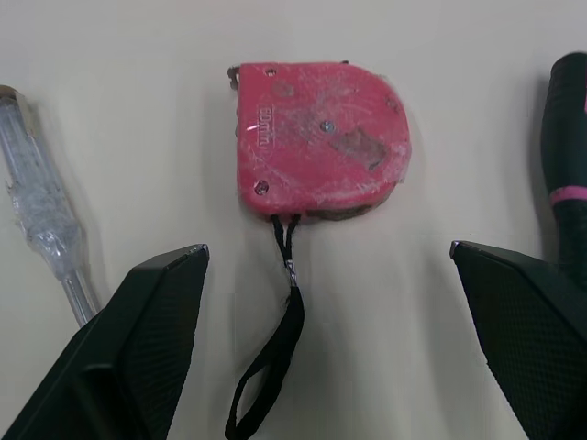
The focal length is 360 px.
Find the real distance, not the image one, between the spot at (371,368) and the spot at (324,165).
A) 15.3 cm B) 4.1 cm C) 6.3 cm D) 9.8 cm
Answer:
C
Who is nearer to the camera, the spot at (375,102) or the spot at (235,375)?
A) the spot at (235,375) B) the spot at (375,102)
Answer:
A
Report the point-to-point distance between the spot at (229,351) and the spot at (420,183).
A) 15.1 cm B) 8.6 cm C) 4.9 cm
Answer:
B
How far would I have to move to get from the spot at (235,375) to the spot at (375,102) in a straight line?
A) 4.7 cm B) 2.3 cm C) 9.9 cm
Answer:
C
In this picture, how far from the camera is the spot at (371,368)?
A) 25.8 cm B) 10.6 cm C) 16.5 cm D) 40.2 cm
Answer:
B
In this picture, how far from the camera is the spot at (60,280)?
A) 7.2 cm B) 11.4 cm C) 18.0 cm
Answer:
B
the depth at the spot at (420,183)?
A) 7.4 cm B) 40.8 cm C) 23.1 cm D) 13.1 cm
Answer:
D
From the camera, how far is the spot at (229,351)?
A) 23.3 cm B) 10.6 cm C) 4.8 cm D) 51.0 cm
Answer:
B
